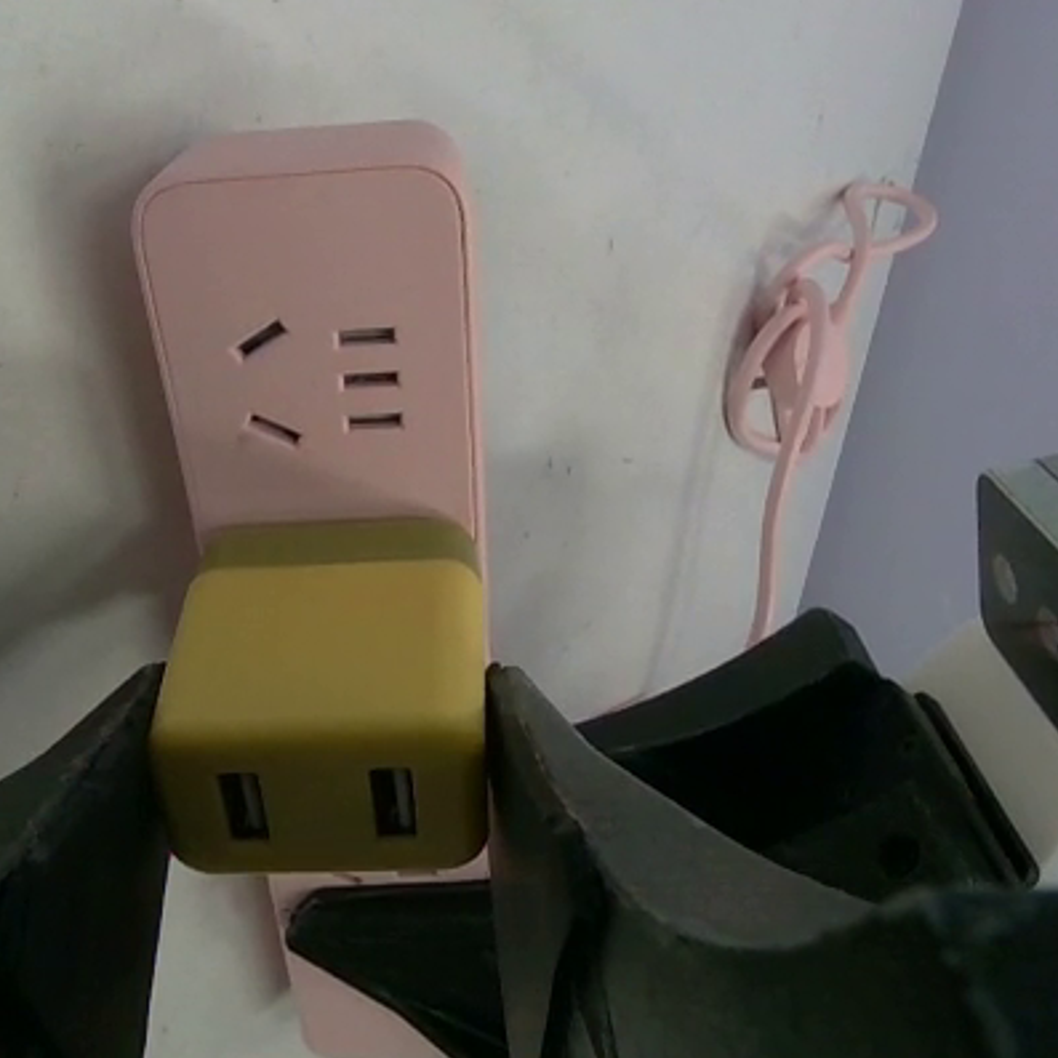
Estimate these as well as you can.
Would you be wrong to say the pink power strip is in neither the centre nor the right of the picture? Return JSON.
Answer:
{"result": "no"}
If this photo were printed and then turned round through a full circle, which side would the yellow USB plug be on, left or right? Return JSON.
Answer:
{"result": "left"}
